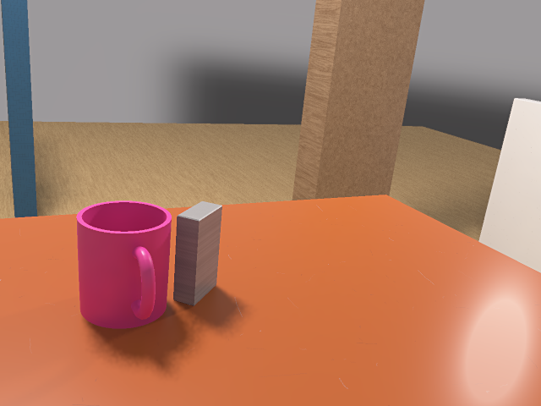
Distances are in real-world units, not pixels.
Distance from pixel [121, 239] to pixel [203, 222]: 0.08 metres
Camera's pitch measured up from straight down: 71 degrees
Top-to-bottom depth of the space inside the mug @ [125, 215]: 0.08 metres
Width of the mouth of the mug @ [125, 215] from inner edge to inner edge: 0.07 metres
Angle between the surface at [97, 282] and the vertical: 1 degree
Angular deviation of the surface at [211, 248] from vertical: 0 degrees
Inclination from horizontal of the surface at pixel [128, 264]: 89 degrees
